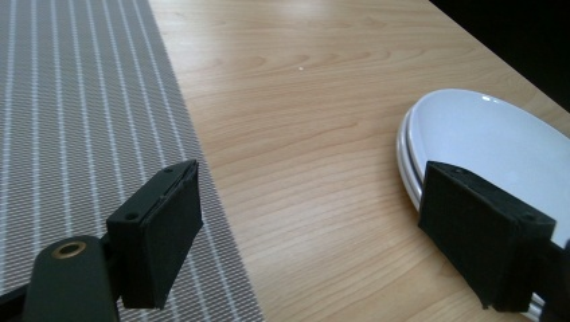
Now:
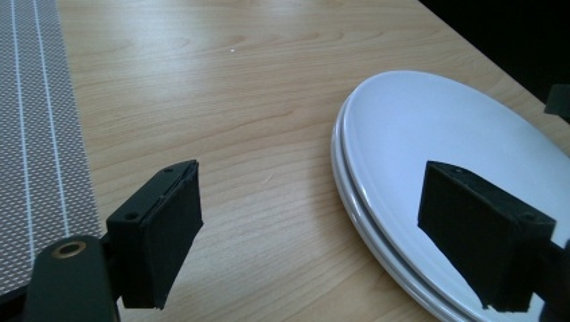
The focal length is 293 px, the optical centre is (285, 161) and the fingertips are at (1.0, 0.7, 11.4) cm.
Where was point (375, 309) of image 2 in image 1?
[442, 290]
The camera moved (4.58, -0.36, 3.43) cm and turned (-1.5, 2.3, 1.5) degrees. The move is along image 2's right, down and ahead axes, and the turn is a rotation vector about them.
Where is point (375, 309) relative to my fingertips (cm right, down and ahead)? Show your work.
Same point in image 1: (442, 290)
Lens distortion: small
Without the rotation = (442, 290) rotated by (1.5, -2.3, -1.5) degrees = (429, 275)
Parallax in x = 429 − 375 = 54 px
Pixels from centre = 429 − 285 = 144 px
Depth = (focal length × move right − pixels from centre × move ahead) / parallax = (293 × 4.58 − 144 × 3.43) / 54 = (1341.94 − 493.92) / 54 = 848.02 / 54 = 15.7 cm
Right of the camera = (x − centre x) × depth / focal length = (375 − 285) × 15.7 / 293 = 4.8 cm
Down from the camera = (y − centre y) × depth / focal length = (309 − 161) × 15.7 / 293 = 7.9 cm
Offset = (right, down, depth) − fingertips = (4.8, 7.9, 15.7) − (1.0, 0.7, 11.4) = (3.8, 7.2, 4.3) cm
Would closing now pinch that exact spot? no
